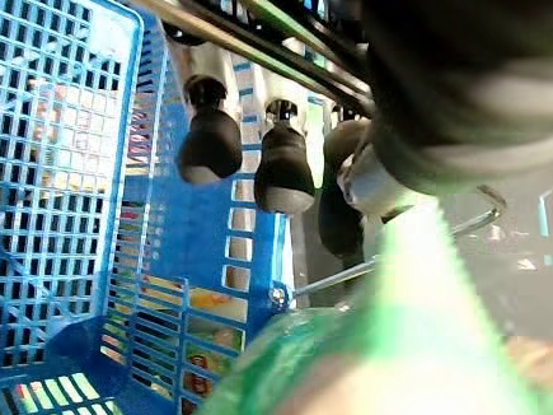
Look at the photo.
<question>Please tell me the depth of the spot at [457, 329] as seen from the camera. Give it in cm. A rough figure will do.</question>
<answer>10 centimeters</answer>
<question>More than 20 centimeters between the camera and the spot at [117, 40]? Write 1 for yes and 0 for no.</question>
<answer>1</answer>
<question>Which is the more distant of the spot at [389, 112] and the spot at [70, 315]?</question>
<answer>the spot at [70, 315]</answer>
